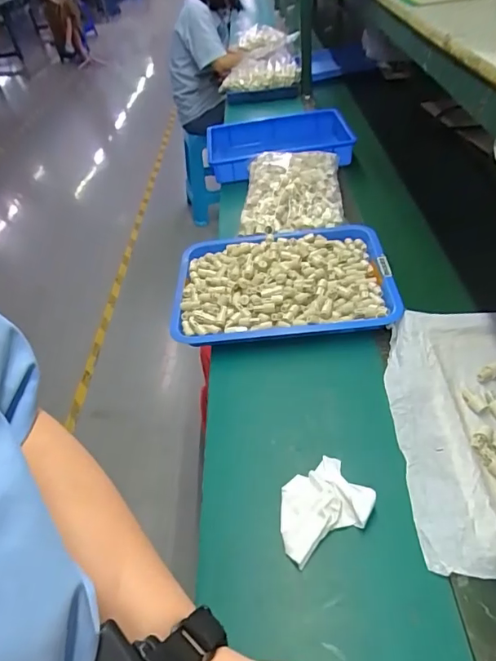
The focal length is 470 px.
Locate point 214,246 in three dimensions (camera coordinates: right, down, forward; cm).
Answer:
(-8.0, -19.9, 111.9)

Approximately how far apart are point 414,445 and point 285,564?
0.818 ft

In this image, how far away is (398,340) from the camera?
32.64 inches

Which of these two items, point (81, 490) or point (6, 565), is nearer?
point (6, 565)

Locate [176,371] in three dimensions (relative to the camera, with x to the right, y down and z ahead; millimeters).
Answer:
(-301, 173, 1999)

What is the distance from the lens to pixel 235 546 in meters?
0.619

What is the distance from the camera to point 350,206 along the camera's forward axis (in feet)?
4.832

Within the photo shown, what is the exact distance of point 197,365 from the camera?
6.466 ft

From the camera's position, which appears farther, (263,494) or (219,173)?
(219,173)

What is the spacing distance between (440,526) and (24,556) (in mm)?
546

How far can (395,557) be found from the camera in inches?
23.10

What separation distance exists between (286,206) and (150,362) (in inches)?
45.11

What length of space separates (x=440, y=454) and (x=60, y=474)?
534 millimetres

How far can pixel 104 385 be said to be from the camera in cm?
205.8

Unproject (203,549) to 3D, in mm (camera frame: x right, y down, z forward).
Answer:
(-58, 286, 619)

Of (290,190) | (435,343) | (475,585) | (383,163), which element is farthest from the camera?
(383,163)

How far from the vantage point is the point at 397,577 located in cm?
57.1

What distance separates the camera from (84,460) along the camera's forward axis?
1.096ft

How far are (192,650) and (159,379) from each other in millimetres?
1785

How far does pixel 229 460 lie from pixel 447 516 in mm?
306

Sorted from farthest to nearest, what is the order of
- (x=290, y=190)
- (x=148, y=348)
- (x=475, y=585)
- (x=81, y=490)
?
(x=148, y=348)
(x=290, y=190)
(x=475, y=585)
(x=81, y=490)

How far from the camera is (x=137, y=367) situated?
2.092 m

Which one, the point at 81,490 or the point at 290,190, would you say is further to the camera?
the point at 290,190
